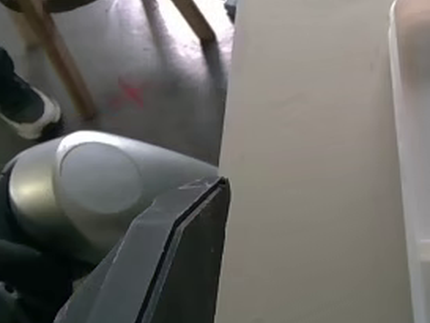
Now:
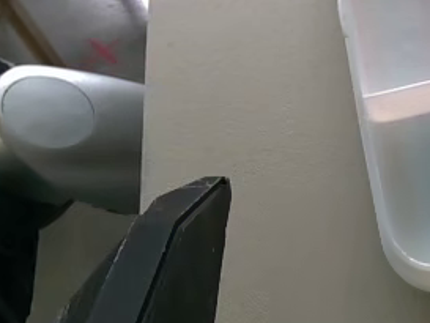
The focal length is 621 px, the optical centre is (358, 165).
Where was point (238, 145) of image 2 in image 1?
[297, 264]
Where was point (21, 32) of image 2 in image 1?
[57, 65]
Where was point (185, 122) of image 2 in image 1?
[250, 234]
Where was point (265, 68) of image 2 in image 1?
[326, 194]
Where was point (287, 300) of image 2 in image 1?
out of view
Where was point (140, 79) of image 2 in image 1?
[165, 124]
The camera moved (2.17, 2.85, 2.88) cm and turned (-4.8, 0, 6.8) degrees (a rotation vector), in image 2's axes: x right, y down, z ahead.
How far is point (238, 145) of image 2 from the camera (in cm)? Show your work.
Same point in image 1: (297, 264)
Lens distortion: small
Without the rotation = (297, 264) rotated by (4.8, 0, -6.8) degrees = (307, 218)
Disparity in y = 218 - 145 = 73 px
Pixels from centre = 218 - 165 = 53 px
Depth = (focal length · move down - pixels from centre · move ahead) / disparity = (621 · 2.85 - 53 · 2.88) / 73 = (1769.85 - 152.64) / 73 = 1617.21 / 73 = 22.2 cm
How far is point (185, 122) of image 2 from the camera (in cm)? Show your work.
Same point in image 1: (250, 234)
Lens distortion: small
Without the rotation = (250, 234) rotated by (4.8, 0, -6.8) degrees = (257, 194)
Disparity in x = 257 - 185 = 72 px
Pixels from centre = 257 - 358 = -101 px
Depth = (focal length · move right - pixels from centre · move ahead) / disparity = (621 · 2.17 - (-101) · 2.88) / 72 = (1347.57 - (-290.88)) / 72 = 1638.45 / 72 = 22.8 cm
